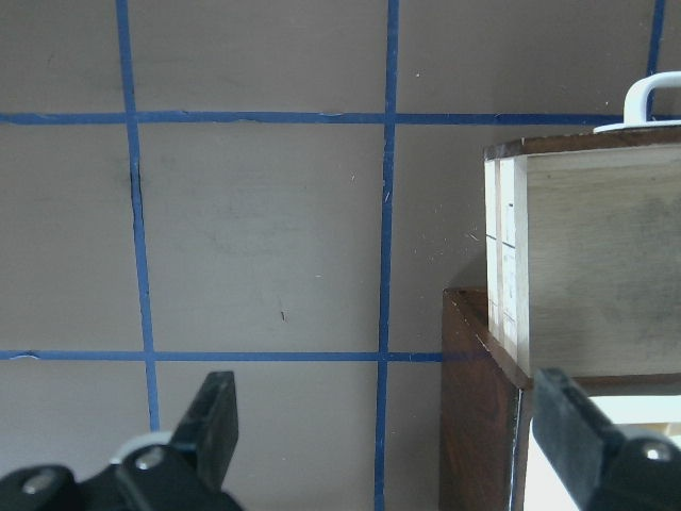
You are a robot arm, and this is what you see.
point-to-point distance pixel (442, 268)–pixel (480, 269) (m): 0.038
less depth (pixel (442, 268) vs pixel (578, 494)): pixel (578, 494)
camera range to pixel (605, 364) (m): 0.374
measured depth of pixel (480, 269) (m): 0.493
depth reading for pixel (21, 390) (m): 0.515
pixel (84, 209) distance from lens (m): 0.476
